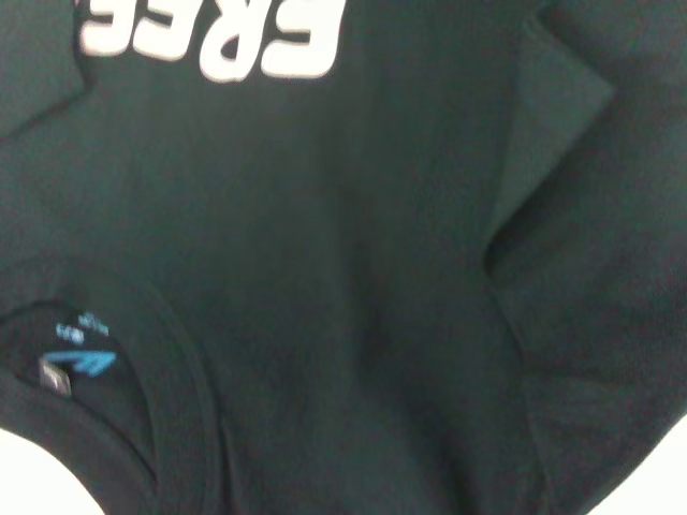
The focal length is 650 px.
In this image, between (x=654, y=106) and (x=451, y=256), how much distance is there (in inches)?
3.28

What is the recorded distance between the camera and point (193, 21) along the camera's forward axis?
314 millimetres

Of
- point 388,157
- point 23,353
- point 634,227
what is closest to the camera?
point 634,227

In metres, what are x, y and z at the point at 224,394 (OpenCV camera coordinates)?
(-0.050, 0.054, 0.260)

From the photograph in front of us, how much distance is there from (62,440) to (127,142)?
0.455 feet

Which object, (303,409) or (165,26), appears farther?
(165,26)

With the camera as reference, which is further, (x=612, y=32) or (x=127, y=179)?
(x=127, y=179)

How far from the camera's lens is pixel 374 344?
0.242 meters

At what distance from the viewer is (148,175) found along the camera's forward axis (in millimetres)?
304

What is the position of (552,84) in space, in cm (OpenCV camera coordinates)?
(7.2, -6.2, 23.3)

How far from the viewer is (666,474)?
0.195 metres

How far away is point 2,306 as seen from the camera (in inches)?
12.46

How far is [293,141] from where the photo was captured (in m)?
0.276

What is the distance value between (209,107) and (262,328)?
0.108 metres

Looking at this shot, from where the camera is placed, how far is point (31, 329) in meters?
0.306

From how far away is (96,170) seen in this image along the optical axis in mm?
318

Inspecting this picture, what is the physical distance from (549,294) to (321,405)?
9.2cm

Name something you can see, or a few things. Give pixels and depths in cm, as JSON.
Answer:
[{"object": "folded sleeve", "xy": [558, 97], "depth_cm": 23.1}, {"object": "collar label", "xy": [81, 361], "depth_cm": 29.2}]
